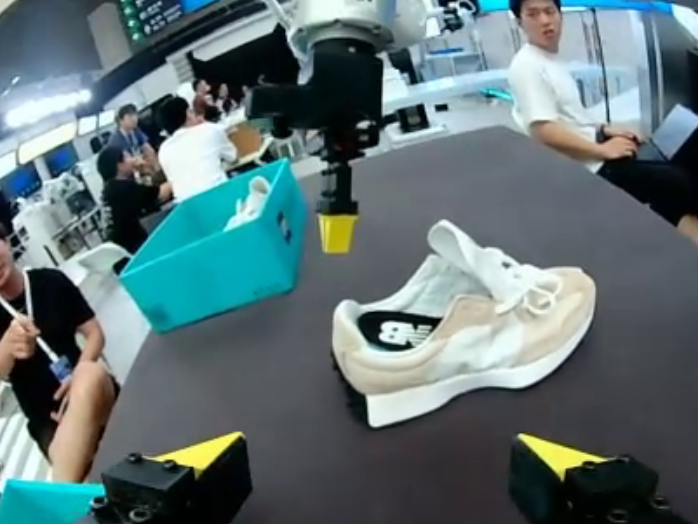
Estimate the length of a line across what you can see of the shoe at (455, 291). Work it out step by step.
Physical size ≈ 16.0 cm
Endpoints: (437, 224), (482, 387)
Apparent size = sqrt((482 - 437)^2 + (387 - 224)^2) = 169 px
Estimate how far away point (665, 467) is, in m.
0.226
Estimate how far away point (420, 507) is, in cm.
28.0
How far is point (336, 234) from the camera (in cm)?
31.6
